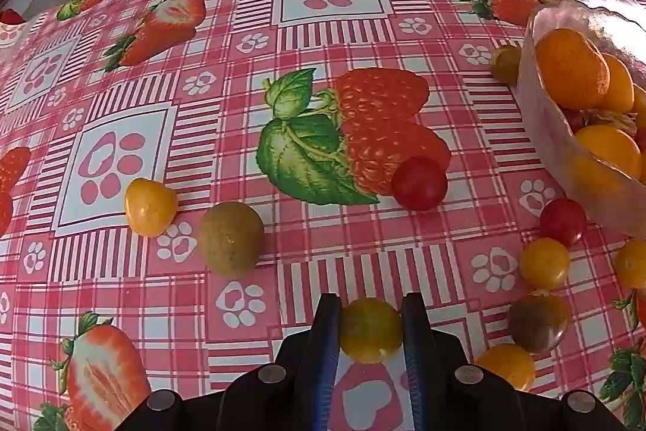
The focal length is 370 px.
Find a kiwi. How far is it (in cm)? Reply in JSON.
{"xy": [230, 235], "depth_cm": 11.8}
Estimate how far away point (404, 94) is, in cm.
17.2
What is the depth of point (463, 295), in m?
0.130
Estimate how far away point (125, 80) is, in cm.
18.0
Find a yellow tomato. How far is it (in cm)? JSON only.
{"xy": [370, 330], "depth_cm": 10.6}
